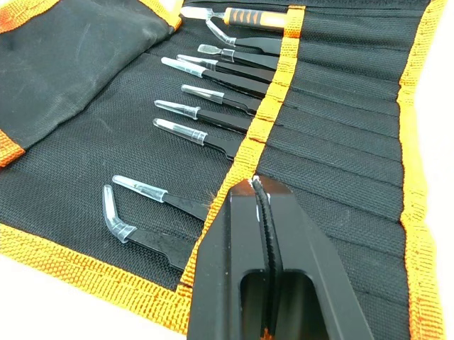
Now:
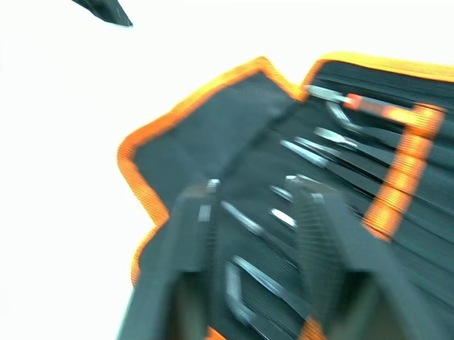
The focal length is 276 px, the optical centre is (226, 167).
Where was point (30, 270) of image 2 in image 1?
out of view
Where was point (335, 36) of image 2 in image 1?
out of view
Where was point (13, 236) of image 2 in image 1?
out of view
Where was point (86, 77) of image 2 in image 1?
out of view
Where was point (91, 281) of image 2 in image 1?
out of view
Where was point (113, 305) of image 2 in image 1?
out of view
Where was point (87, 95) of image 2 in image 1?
out of view
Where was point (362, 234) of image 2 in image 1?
on the gripper
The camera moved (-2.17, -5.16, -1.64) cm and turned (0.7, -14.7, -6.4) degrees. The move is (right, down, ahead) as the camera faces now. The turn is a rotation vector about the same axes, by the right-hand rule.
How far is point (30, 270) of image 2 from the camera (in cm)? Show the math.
In image 1: out of view, so can't triangulate
Depth by eye ≈ 15.1 cm
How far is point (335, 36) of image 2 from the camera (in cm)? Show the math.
In image 1: out of view, so can't triangulate
Depth by eye ≈ 28.5 cm
